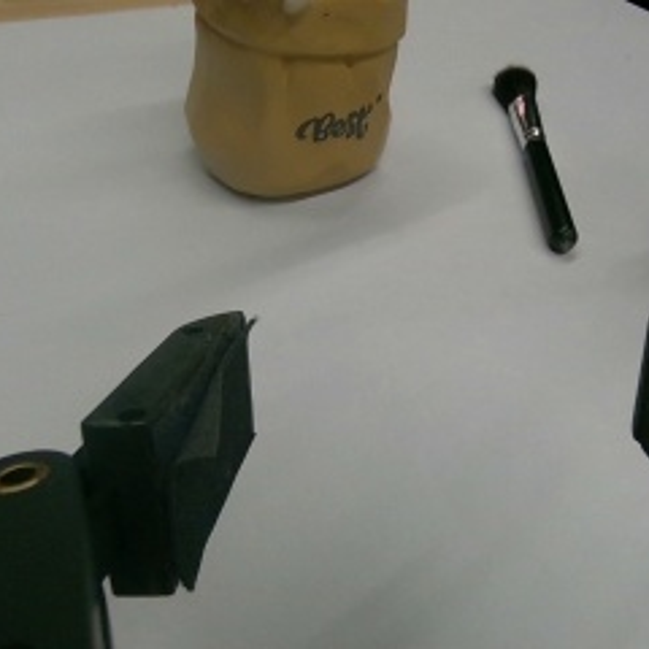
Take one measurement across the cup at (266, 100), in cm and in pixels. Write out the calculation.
True span ≈ 7.8 cm
Opposite edges: (187, 100), (388, 100)
Apparent span = 388 − 187 = 201 px
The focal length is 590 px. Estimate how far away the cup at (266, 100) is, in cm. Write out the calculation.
Depth = focal length × true span ÷ apparent span = 590 × 7.8 ÷ 201 = 22.9 cm
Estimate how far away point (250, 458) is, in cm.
15.8
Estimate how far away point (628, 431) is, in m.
0.186
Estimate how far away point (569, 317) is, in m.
0.219
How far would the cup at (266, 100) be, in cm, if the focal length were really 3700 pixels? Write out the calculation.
Depth = focal length × true span ÷ apparent span = 3700 × 7.8 ÷ 201 = 143.6 cm
